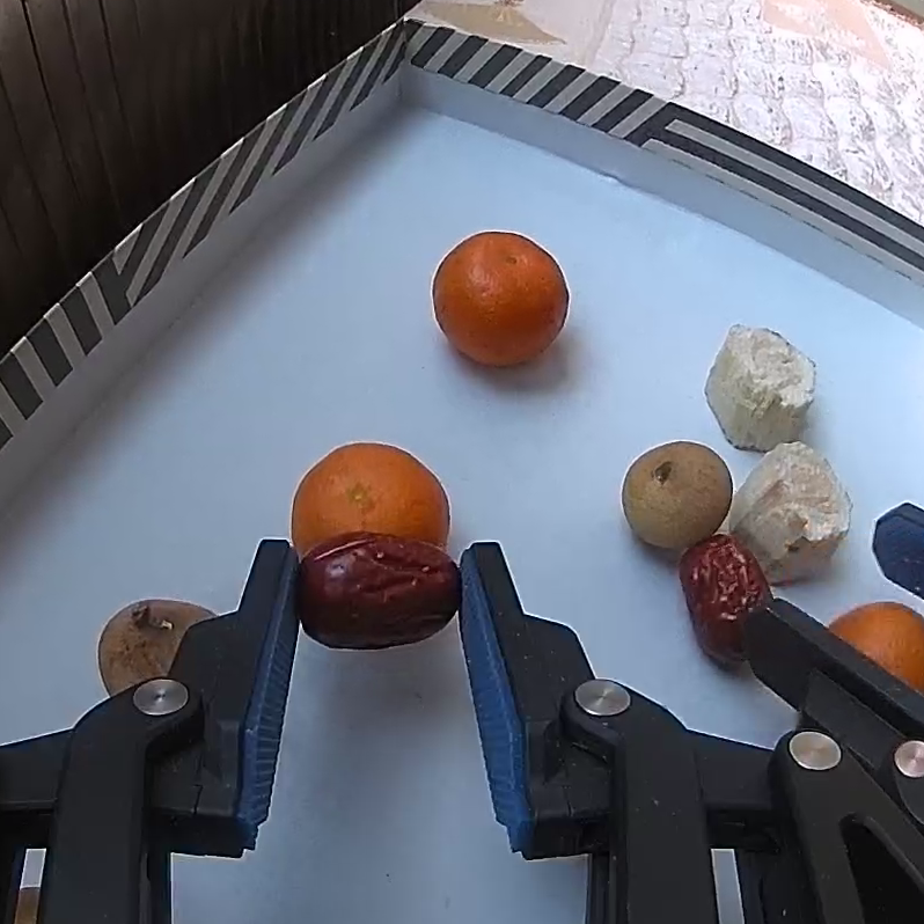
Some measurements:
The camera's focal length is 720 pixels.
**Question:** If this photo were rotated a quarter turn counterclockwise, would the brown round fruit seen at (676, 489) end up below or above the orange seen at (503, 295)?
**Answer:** Above.

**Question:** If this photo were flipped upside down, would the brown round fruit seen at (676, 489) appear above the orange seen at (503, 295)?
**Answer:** Yes.

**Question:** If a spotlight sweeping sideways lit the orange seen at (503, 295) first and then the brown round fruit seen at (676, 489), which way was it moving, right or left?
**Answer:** Right.

